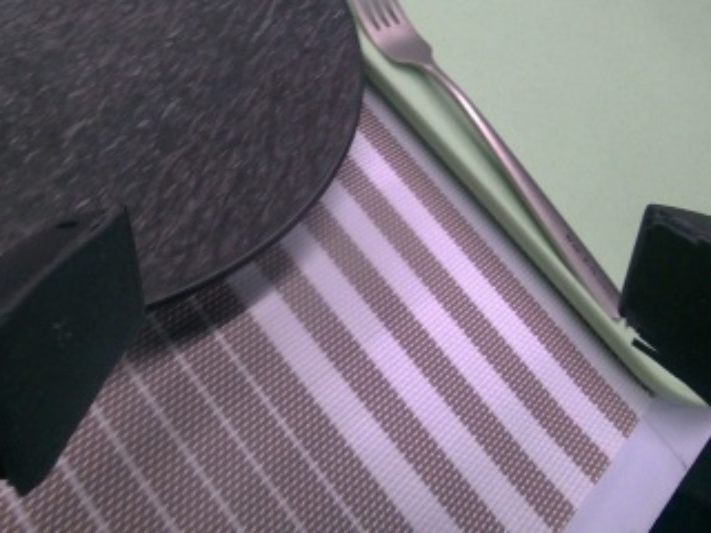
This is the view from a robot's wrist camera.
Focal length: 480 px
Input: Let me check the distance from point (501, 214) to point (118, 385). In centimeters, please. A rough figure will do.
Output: 15 centimeters
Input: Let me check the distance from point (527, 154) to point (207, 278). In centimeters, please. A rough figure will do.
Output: 15 centimeters
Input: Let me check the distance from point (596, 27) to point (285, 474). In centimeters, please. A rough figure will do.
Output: 27 centimeters
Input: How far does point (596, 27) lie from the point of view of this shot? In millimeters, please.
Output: 261 millimeters
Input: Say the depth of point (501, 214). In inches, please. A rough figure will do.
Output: 7 inches
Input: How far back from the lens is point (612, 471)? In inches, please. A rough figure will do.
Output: 7 inches
